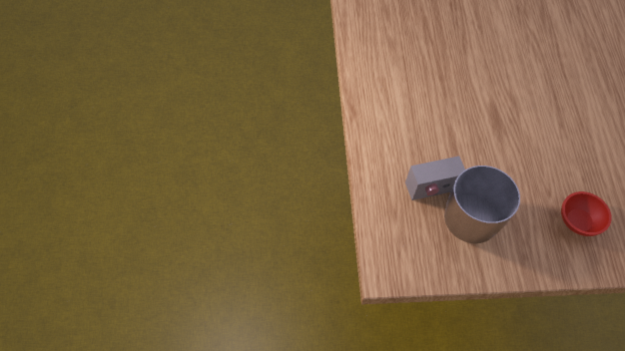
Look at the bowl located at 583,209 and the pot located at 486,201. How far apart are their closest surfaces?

10.2 cm.

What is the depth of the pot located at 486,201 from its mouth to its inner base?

8.9 cm.

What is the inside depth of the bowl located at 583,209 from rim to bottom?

2.8 cm.

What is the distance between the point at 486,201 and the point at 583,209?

18.2 cm.

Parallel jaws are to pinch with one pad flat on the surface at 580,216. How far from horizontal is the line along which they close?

90 degrees.

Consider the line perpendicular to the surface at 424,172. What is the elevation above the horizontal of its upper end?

90 degrees.

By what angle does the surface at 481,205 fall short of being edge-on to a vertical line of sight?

90 degrees.

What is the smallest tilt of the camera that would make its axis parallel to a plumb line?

32 degrees.

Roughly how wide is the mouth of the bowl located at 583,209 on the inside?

8.0 cm.

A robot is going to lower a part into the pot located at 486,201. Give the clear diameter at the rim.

10.9 cm.

